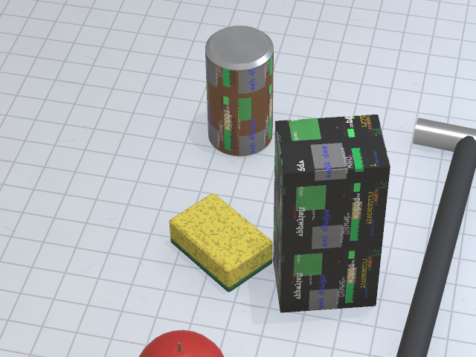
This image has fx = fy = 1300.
### At what distance from the camera does the sponge near (221,242) appear (m)?
1.19 m.

### Camera-to-can near (239,90) range (m)?
1.25 m.

### Work out which of pixel (306,224) and pixel (171,94) is closer to the camera.
Pixel (306,224).

### Give me the depth of pixel (266,52). Give it in m.
1.24 m.

### what depth is the box near (329,211) at
Give it in m.
1.08 m.

